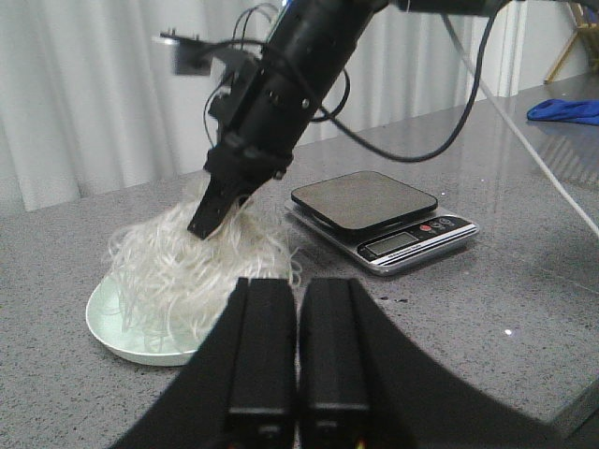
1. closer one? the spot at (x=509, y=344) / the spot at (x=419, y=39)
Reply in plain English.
The spot at (x=509, y=344) is in front.
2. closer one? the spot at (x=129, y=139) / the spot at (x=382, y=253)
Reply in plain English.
The spot at (x=382, y=253) is in front.
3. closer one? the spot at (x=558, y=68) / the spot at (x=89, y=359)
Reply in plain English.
The spot at (x=89, y=359) is in front.
